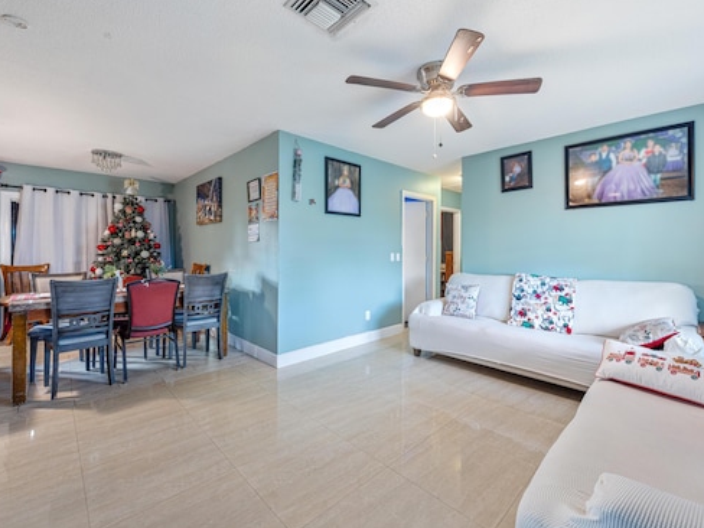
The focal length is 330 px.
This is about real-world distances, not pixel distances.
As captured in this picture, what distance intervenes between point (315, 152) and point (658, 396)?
3.41 m

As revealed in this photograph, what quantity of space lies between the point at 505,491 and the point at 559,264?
254 centimetres

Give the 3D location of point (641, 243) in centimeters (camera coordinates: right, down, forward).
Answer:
(270, -20, 284)

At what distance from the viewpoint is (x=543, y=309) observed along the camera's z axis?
119 inches

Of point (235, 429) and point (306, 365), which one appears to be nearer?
point (235, 429)

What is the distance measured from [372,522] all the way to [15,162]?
20.3ft

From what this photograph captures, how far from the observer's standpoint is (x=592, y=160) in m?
3.04

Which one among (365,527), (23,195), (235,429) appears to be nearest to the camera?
(365,527)

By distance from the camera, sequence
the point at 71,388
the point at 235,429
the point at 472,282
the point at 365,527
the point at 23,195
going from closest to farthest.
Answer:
the point at 365,527 → the point at 235,429 → the point at 71,388 → the point at 472,282 → the point at 23,195

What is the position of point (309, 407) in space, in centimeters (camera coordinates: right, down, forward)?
(-31, 109, 256)

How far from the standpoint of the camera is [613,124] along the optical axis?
9.51ft

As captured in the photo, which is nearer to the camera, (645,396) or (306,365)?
(645,396)

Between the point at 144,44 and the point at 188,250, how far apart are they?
402cm

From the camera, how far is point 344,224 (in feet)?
12.9

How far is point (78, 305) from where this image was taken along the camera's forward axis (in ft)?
9.15

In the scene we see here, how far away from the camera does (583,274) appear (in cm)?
319

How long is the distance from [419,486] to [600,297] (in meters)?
2.41

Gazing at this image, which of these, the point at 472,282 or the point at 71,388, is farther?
the point at 472,282

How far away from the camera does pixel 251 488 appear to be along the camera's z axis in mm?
1722

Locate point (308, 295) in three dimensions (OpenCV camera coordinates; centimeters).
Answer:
(-46, 33, 366)

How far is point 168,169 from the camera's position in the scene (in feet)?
16.3

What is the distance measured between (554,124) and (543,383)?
244 centimetres

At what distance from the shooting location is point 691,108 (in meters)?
2.53
